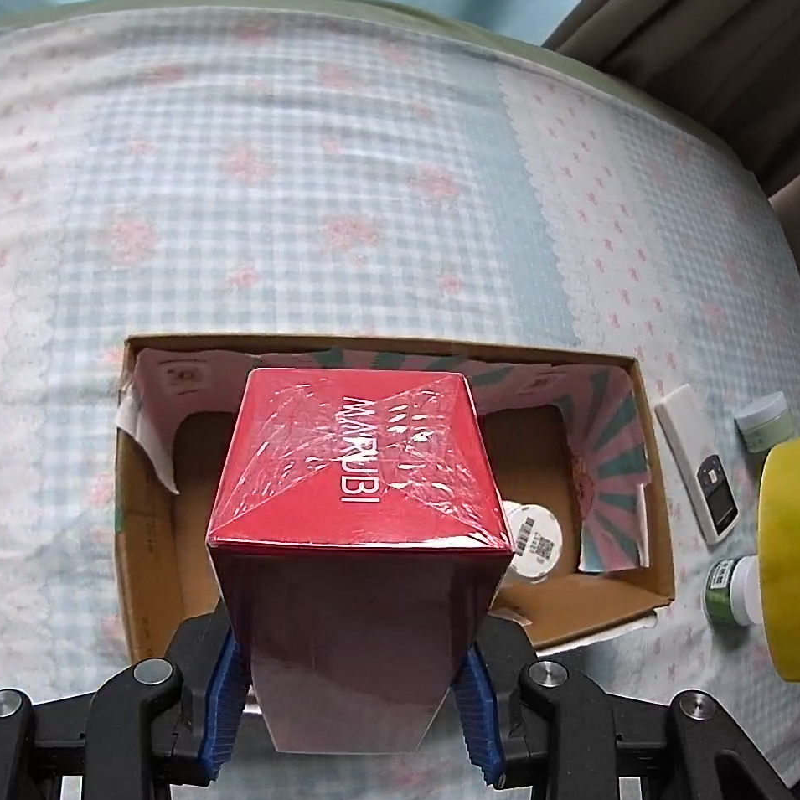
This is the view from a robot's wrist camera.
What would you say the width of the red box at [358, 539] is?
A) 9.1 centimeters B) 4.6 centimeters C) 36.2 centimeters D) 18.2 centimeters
B)
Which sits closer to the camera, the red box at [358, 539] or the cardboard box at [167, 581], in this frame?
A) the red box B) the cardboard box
A)
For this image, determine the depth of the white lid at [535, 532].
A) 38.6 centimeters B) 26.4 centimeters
B)
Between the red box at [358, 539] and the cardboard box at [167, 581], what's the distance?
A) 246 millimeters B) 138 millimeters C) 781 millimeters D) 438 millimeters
A)
